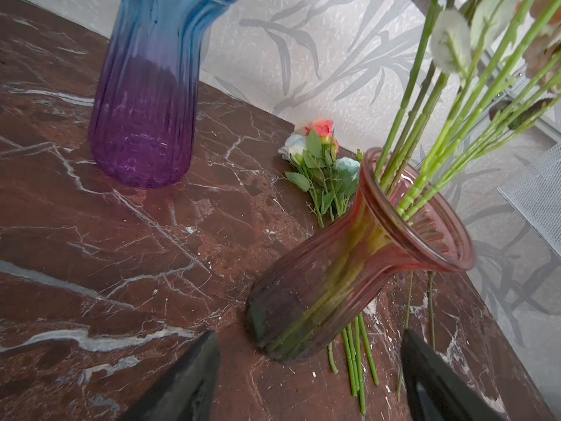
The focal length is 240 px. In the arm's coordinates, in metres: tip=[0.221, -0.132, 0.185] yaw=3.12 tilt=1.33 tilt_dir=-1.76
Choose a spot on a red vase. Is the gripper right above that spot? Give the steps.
Red vase: at (311, 293)
Where the gripper would land: (187, 416)
Offset right in the picture ≈ 0.053 m
Offset up in the picture ≈ 0.068 m
Picture right, in the arm's axes = (cos(yaw), sin(yaw)) = (cos(3.12), sin(3.12)) = (-1.000, 0.022)
Picture up, in the arm's axes = (-sin(yaw), cos(yaw)) = (-0.022, -1.000)
Move = offset right × picture right + offset up × picture up = 0.053 × (-1.000, 0.022) + 0.068 × (-0.022, -1.000) = (-0.054, -0.067) m
New position = tip + move = (0.221, -0.132) + (-0.054, -0.067) = (0.167, -0.199) m
Distance to move = √((-0.054)² + (-0.067)²) = 0.086 m
Lined up (within 0.02 m)? 0.086 ≥ 0.02, so no
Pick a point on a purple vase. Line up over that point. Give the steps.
Purple vase: at (142, 124)
Where the gripper would land: (187, 416)
Offset right in the picture ≈ -0.135 m
Offset up in the picture ≈ 0.197 m
Picture right, in the arm's axes = (cos(yaw), sin(yaw)) = (cos(3.12), sin(3.12)) = (-1.000, 0.022)
Picture up, in the arm's axes = (-sin(yaw), cos(yaw)) = (-0.022, -1.000)
Move = offset right × picture right + offset up × picture up = -0.135 × (-1.000, 0.022) + 0.197 × (-0.022, -1.000) = (0.131, -0.200) m
New position = tip + move = (0.221, -0.132) + (0.131, -0.200) = (0.352, -0.332) m
Distance to move = √(0.131² + (-0.200)²) = 0.239 m
Already lined up (within 0.02 m)? 0.239 ≥ 0.02, so no
